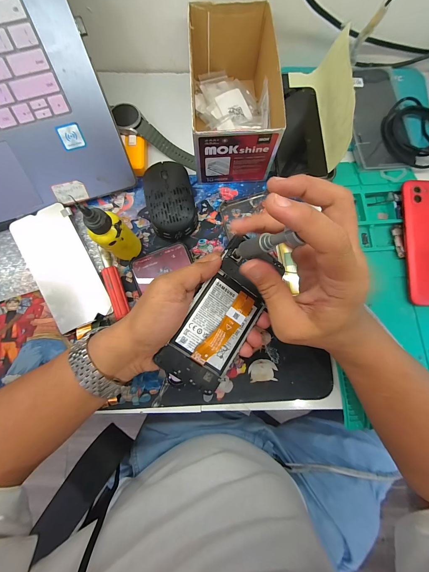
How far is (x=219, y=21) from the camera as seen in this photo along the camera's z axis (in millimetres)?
281

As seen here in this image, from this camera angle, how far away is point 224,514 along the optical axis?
0.917 ft

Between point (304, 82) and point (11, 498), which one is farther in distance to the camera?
point (304, 82)

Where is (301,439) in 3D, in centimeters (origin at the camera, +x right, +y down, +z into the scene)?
(17.7, 30.8, 50.9)

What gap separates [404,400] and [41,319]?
39.9cm

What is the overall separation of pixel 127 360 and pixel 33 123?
0.280 m

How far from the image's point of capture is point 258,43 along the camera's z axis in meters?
0.304

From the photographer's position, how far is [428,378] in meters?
0.231

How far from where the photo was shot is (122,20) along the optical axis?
0.946 ft

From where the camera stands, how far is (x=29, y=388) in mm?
227

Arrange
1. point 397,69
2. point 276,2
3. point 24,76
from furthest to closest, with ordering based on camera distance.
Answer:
point 397,69
point 276,2
point 24,76

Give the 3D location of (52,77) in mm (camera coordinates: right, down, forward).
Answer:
(-173, -224, 241)

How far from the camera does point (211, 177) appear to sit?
0.315m

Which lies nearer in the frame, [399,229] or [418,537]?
[418,537]

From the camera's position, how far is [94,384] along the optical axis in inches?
8.70

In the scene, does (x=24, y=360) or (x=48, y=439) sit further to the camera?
(x=24, y=360)

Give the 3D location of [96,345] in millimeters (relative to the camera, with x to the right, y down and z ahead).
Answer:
(-106, 52, 219)

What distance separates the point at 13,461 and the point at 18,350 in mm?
121

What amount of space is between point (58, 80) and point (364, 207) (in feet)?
1.295

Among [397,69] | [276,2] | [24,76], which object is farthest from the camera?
[397,69]

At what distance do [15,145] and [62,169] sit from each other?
49mm

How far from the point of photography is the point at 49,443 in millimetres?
244

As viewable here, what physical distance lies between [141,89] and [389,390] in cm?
49.4
